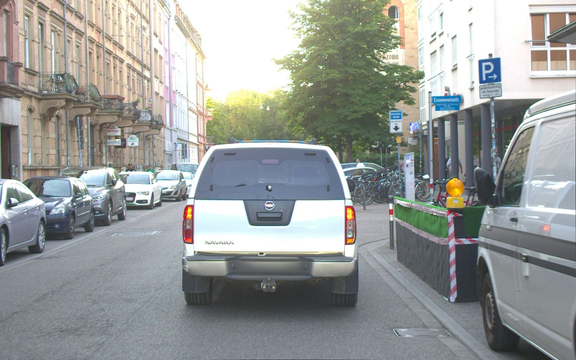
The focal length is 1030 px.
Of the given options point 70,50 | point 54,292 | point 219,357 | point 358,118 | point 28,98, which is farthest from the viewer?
point 358,118

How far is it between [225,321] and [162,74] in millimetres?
69214

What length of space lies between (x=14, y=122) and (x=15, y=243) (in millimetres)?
18579

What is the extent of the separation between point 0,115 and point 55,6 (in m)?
9.63

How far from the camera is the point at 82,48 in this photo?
48.0 meters

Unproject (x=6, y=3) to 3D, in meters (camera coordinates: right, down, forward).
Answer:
(-9.41, -5.80, 34.61)

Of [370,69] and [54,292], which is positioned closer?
[54,292]

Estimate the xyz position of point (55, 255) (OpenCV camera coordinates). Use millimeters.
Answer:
(-4296, 1469, 19201)

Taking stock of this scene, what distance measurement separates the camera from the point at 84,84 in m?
42.2

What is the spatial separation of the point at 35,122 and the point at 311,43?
19520 millimetres

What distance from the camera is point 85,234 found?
24842 millimetres

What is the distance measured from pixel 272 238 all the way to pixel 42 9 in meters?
32.1

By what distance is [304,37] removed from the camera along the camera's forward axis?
56.4m

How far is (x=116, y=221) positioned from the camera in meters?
28.4

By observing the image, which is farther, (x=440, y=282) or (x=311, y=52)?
(x=311, y=52)

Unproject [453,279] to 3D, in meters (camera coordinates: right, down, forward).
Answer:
(1.91, 1.17, 11.73)

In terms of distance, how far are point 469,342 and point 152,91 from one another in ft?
214

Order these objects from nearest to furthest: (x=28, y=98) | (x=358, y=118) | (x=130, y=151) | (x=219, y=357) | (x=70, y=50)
1. (x=219, y=357)
2. (x=28, y=98)
3. (x=70, y=50)
4. (x=358, y=118)
5. (x=130, y=151)

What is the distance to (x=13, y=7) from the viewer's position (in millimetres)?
34853

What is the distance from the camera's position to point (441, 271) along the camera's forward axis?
1278 centimetres

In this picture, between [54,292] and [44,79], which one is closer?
[54,292]

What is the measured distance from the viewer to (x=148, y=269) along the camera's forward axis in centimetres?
1521

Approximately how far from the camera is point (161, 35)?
78404 mm
